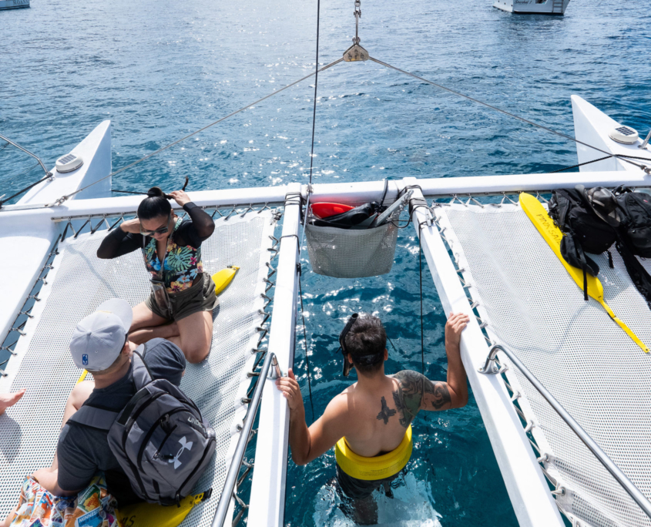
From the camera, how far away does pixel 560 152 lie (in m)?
8.21

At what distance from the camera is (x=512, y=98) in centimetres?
1099

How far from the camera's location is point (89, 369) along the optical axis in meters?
1.73

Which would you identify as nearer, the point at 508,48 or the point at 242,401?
the point at 242,401

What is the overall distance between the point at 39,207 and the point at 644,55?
709 inches

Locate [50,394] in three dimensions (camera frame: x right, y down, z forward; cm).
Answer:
(-174, 83, 254)

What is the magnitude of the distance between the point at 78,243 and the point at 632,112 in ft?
39.4

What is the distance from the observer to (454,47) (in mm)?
16203

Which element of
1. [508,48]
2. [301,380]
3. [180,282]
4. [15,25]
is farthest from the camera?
[15,25]

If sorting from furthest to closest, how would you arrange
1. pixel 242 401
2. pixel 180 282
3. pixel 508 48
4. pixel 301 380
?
1. pixel 508 48
2. pixel 301 380
3. pixel 180 282
4. pixel 242 401

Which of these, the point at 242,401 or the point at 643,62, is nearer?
the point at 242,401

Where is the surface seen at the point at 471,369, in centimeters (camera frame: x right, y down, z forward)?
(79, 58, 220)

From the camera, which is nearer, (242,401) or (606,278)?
(242,401)

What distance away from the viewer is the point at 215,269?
11.2 feet

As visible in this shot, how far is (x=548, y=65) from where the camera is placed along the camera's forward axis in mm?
13641

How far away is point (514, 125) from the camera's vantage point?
9.34 metres

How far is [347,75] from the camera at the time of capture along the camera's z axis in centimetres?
1355

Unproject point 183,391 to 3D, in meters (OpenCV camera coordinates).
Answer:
(-0.90, 0.81, 2.56)

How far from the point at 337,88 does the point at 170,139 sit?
5616mm

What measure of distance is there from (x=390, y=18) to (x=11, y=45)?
19.6m

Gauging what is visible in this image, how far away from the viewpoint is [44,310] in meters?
3.09

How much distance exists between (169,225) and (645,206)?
3644mm

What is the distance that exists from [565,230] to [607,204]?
1.11 ft
